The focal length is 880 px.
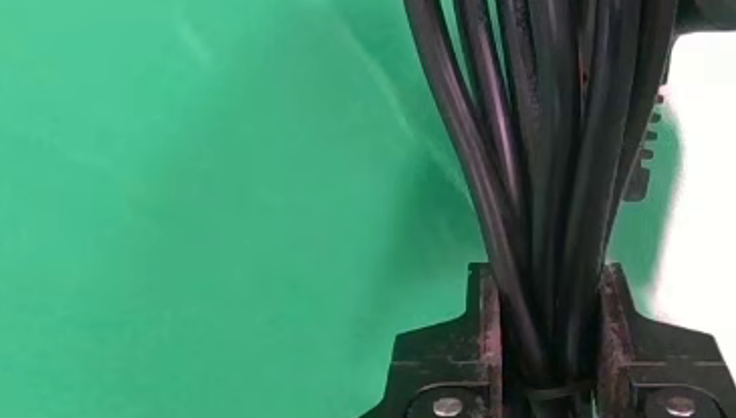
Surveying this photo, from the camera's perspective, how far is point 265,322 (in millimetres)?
267

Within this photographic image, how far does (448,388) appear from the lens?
126mm

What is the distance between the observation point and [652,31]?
5.24 inches

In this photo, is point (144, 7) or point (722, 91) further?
point (144, 7)

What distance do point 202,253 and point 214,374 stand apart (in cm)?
3.8

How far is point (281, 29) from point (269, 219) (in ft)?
0.176

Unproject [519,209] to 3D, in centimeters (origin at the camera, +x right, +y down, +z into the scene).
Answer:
(2.6, 0.0, 14.7)

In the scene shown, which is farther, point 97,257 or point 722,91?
point 97,257

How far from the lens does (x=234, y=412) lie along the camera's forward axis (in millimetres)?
274

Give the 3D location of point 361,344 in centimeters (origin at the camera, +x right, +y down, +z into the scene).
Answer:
(-0.1, 3.9, 25.4)

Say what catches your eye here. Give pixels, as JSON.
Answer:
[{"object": "coiled power cord", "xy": [525, 57]}]

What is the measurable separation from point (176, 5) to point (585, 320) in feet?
0.555

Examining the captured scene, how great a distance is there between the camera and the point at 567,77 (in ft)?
0.450

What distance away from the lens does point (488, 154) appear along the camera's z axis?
14.7 cm

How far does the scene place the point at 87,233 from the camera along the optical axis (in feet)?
0.950

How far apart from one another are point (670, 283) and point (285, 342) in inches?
4.50

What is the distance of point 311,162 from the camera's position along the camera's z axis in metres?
0.255

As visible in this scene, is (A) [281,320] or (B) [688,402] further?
(A) [281,320]
